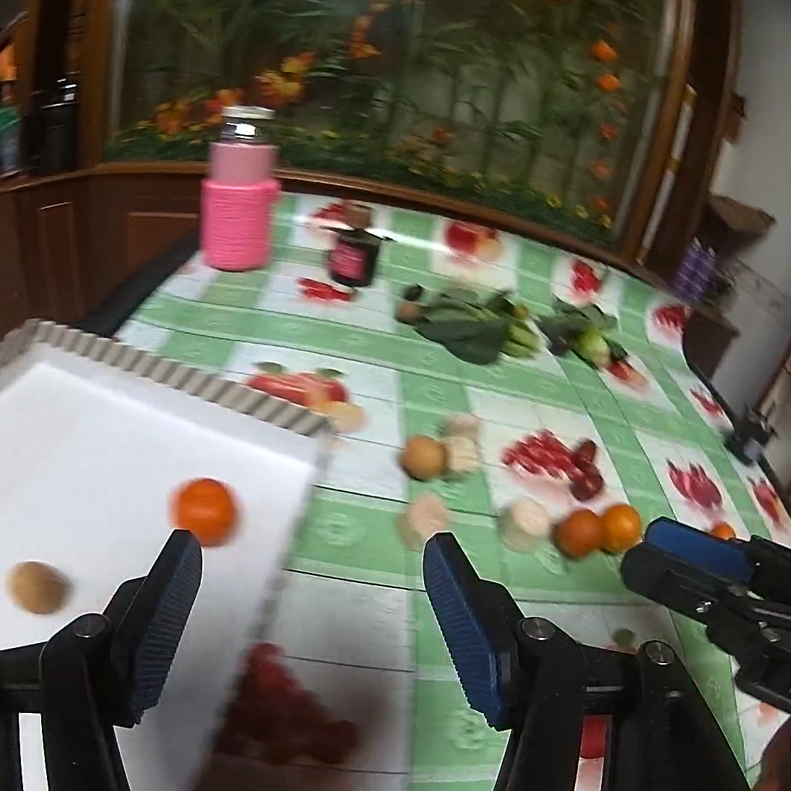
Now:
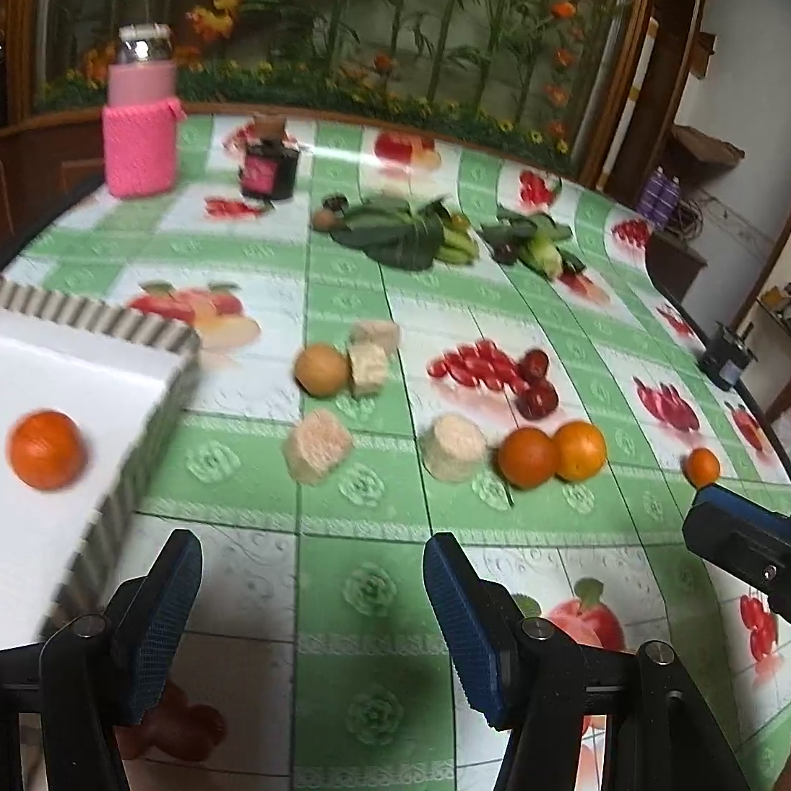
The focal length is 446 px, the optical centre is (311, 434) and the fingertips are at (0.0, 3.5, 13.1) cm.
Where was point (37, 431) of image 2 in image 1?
[206, 497]
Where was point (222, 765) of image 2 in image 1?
[355, 766]
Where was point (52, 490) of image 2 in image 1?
[213, 546]
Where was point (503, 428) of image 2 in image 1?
[562, 509]
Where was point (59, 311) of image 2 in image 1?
[201, 388]
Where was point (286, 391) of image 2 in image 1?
[393, 473]
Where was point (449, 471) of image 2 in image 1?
[520, 543]
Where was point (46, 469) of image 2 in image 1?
[212, 529]
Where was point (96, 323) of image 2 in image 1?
[237, 403]
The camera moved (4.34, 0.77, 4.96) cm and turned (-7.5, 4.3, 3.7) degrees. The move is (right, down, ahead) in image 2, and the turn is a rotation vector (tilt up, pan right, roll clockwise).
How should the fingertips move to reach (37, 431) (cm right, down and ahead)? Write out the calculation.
Match in image 1: (206, 497)
Lens distortion: too large to triangulate
Depth by eye ≈ 15.1 cm
Right of the camera ≈ -10.7 cm
Down from the camera ≈ -0.1 cm
Offset = (right, down, depth) − fingertips = (-10.7, -0.1, 15.1) − (0.0, 3.5, 13.1) = (-10.7, -3.6, 2.0) cm
If I closed now, would that point be between the fingertips? no
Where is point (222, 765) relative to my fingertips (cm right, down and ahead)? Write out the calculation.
Match in image 1: (355, 766)
Lens distortion: too large to triangulate
Depth by eye ≈ 11.3 cm
Right of the camera ≈ -2.9 cm
Down from the camera ≈ 10.7 cm
Offset = (right, down, depth) − fingertips = (-2.9, 10.7, 11.3) − (0.0, 3.5, 13.1) = (-2.9, 7.2, -1.8) cm
If I closed now, would that point be between the fingertips? no
